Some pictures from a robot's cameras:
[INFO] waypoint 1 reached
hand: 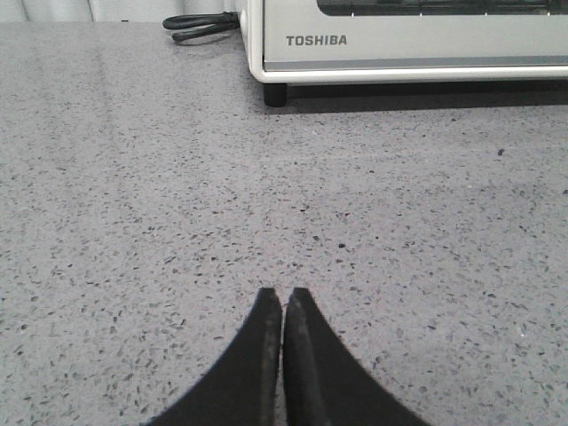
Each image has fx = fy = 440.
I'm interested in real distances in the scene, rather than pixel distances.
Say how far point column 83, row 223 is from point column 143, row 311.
~0.069 meters
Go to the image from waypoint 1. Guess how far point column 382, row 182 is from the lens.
~0.235 meters
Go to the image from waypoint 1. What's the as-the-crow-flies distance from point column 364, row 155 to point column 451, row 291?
~0.105 meters
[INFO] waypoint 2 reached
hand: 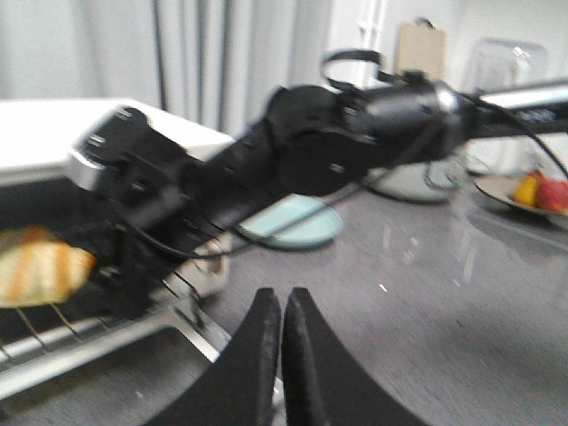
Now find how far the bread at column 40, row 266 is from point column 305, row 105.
~0.241 meters
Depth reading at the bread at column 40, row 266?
~0.341 meters
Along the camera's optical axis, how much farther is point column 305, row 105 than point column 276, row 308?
~0.167 meters
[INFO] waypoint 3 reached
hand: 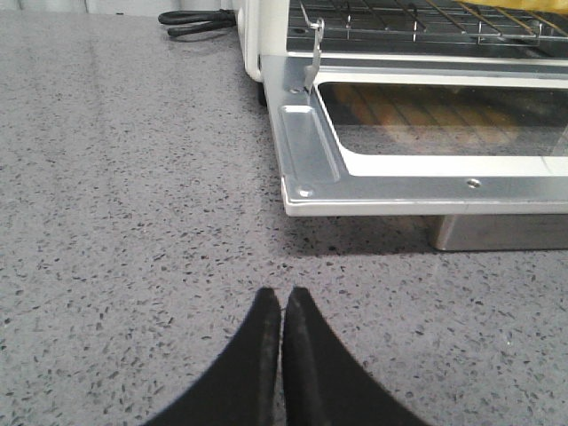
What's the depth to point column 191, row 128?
~0.288 meters
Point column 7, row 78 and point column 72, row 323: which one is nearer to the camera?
point column 72, row 323
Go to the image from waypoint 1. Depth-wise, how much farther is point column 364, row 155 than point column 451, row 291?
~0.084 meters
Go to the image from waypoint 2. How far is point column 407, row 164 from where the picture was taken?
~0.274 meters
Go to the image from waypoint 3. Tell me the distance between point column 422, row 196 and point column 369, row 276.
~0.040 meters
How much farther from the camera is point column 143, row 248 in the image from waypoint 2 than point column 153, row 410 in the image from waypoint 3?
0.178 meters
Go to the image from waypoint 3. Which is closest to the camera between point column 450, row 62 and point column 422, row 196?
point column 422, row 196
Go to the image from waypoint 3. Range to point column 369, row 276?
~0.183 meters
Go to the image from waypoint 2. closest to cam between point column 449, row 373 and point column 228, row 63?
point column 449, row 373
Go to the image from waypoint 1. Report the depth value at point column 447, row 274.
~0.181 meters
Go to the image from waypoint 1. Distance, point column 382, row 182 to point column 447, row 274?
~0.068 meters
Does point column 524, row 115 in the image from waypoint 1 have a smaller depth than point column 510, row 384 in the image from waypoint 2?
yep
